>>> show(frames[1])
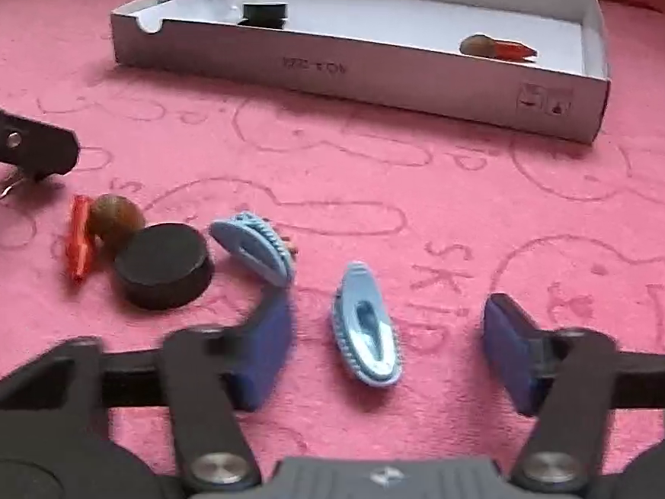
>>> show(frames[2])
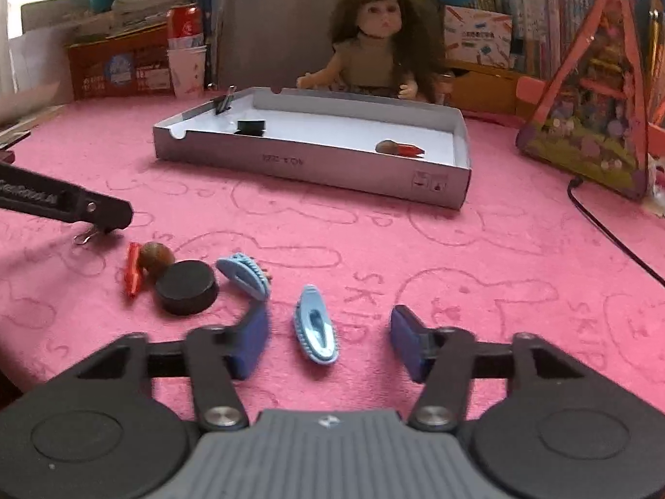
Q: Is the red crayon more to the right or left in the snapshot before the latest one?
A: Left
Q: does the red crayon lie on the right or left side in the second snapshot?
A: Left
